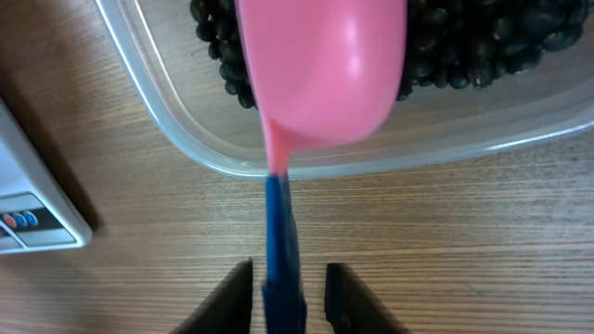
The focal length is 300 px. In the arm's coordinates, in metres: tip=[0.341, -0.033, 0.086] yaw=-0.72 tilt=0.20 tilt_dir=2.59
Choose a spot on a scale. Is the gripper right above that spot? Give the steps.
Scale: at (44, 225)
Spot straight below the gripper: (326, 152)
Error right in the image ≈ -0.232 m
Error up in the image ≈ -0.083 m
Image right, in the arm's axes = (cos(yaw), sin(yaw)) = (cos(-0.72), sin(-0.72)) = (0.752, -0.659)
Image up, in the arm's axes = (-sin(yaw), cos(yaw)) = (0.659, 0.752)
Move = error right · image right + error up · image up = -0.232 · (0.752, -0.659) + (-0.083) · (0.659, 0.752) = (-0.229, 0.090) m
Target = tip + move = (0.341, -0.033) + (-0.229, 0.090) = (0.112, 0.057) m
Length of the move = √((-0.229)² + 0.090²) = 0.246 m
Lined up (within 0.02 m)? 0.246 ≥ 0.02, so no
